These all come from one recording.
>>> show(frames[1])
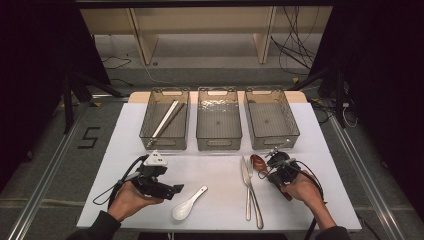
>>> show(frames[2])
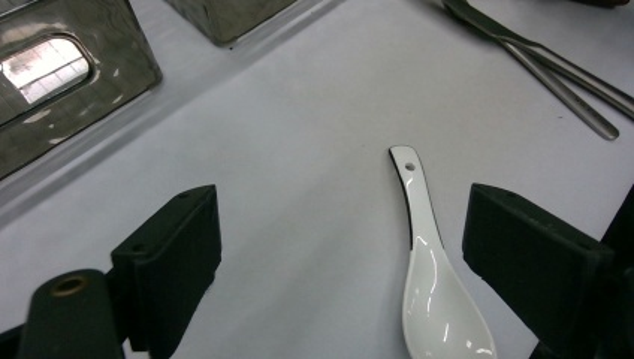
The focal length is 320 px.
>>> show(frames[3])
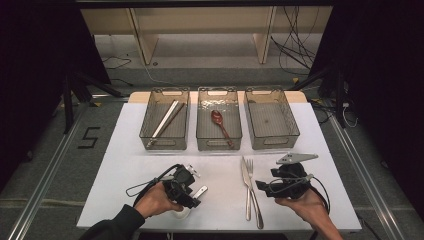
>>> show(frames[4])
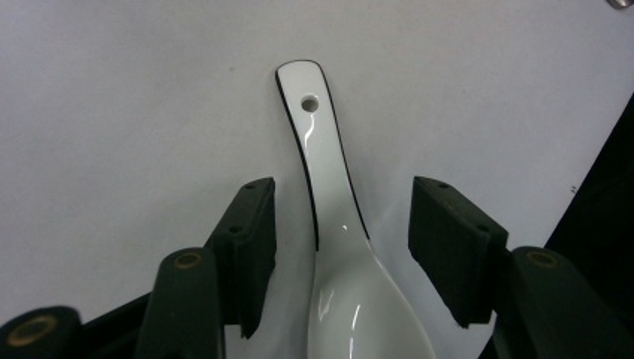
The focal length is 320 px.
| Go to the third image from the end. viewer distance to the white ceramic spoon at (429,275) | 17.0 cm. |
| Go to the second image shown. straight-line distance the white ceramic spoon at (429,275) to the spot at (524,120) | 13.8 cm. |
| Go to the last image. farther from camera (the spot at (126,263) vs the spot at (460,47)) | The spot at (460,47). |
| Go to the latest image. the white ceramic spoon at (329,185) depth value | 10.8 cm. |
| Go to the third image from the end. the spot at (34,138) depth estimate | 17.2 cm. |
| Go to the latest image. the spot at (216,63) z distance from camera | 11.6 cm. |
